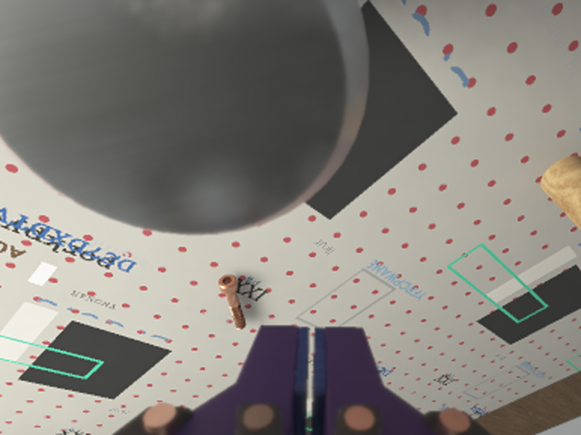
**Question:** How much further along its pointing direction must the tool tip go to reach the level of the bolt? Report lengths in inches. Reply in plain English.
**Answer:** 6.1 inches from the fingertips.

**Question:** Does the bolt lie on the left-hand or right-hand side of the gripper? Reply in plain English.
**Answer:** Left, I think.

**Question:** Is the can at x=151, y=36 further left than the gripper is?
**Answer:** yes

